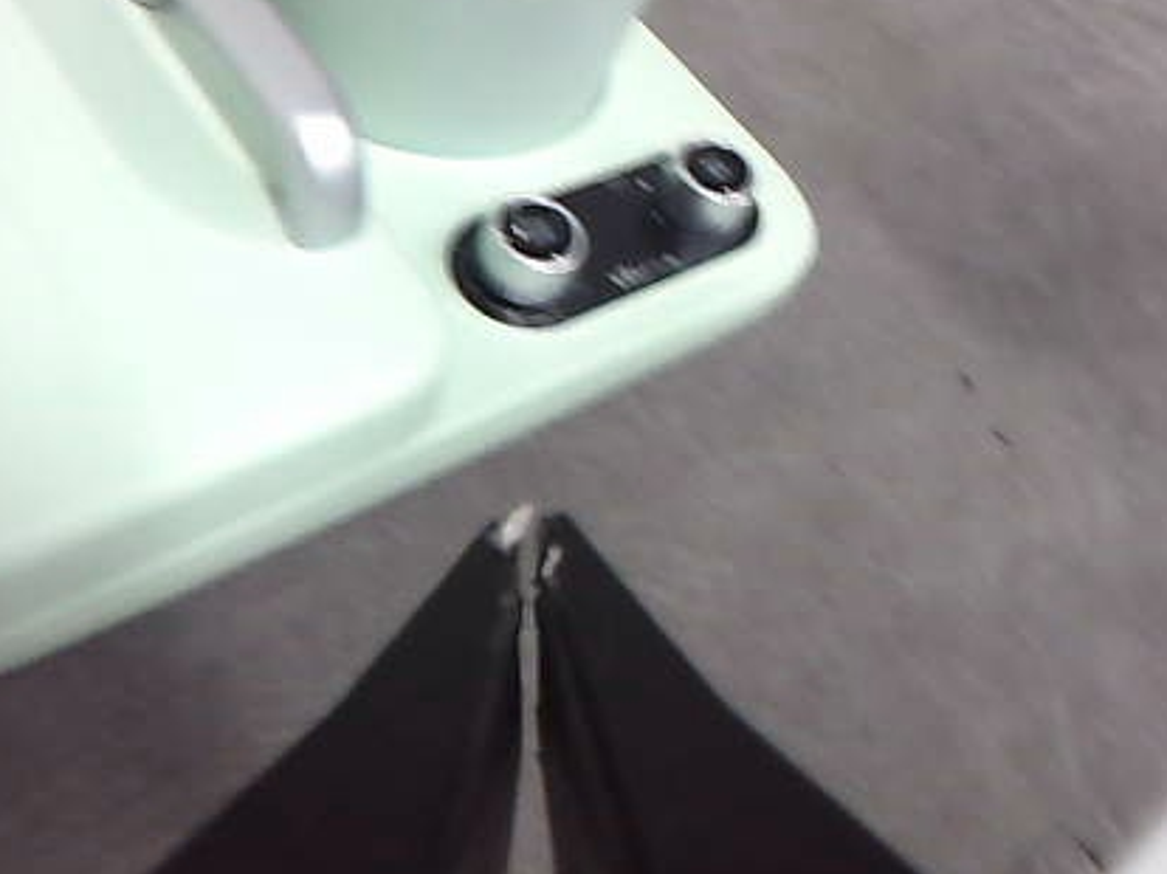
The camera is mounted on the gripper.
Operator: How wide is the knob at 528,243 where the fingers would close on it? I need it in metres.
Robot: 0.038 metres
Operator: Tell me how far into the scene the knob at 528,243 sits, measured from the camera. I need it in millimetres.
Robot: 412 millimetres
